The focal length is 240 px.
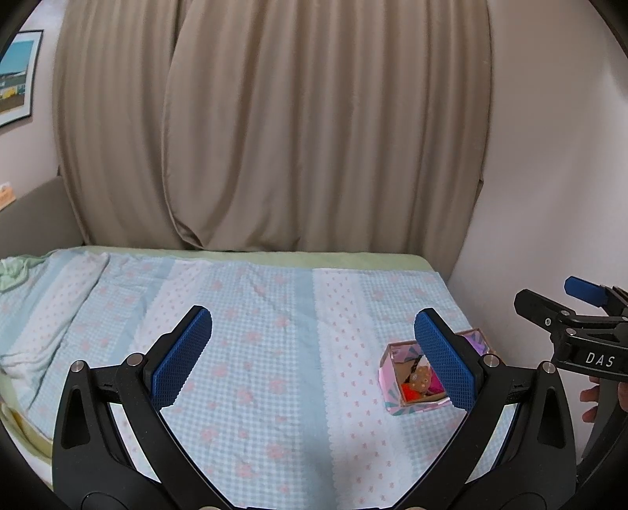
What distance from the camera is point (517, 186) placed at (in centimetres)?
67.1

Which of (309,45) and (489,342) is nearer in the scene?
(309,45)

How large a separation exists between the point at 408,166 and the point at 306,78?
1.666 feet

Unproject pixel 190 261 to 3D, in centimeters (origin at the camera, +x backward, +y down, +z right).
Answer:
(-97.3, 7.5, -54.1)

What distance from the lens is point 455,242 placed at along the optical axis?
100.2cm

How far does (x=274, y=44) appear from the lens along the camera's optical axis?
22.91 inches

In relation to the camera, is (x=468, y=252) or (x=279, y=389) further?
(x=468, y=252)

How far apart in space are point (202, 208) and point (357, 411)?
0.836m

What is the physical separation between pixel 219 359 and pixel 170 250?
1.950ft

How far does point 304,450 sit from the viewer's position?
39.9cm

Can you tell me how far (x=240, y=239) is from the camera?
94.2 cm

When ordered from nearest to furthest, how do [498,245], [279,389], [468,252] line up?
[279,389]
[498,245]
[468,252]

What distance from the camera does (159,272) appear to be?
0.887 m

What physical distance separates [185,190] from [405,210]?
873 millimetres

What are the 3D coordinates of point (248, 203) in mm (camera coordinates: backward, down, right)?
(-879, -153, -241)

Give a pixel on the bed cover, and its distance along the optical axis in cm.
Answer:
(255, 314), 76.0 cm

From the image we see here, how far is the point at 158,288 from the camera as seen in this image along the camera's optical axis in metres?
0.810

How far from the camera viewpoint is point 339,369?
1.974 ft
